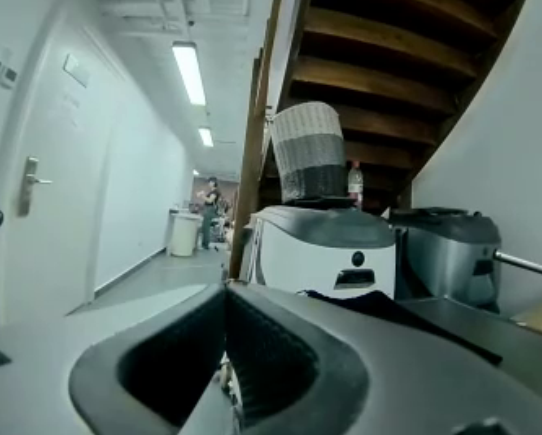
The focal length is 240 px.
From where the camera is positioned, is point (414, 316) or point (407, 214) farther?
point (407, 214)

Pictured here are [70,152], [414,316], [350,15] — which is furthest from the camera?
[70,152]

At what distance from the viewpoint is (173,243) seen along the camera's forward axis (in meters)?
4.047

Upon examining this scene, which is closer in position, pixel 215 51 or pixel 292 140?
pixel 292 140

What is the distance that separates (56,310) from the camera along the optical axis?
1.399 meters

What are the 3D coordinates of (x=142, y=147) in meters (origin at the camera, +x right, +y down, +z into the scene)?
(-1.469, -0.762, 2.477)

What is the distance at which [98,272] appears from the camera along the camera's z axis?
1.973 meters

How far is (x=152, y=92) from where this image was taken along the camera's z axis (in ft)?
7.746

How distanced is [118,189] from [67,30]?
4.981ft

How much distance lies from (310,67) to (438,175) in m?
1.276

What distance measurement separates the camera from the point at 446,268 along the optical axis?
1.046 m

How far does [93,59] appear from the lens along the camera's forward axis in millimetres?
1208

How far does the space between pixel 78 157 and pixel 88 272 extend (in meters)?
1.034

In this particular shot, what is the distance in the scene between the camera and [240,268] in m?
1.893

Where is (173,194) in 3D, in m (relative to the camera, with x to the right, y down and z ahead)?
(-1.729, -0.364, 4.145)

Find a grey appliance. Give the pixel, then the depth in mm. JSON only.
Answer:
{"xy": [450, 254], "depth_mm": 1036}

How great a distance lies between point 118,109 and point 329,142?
184.7cm

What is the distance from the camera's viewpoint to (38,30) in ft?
2.199
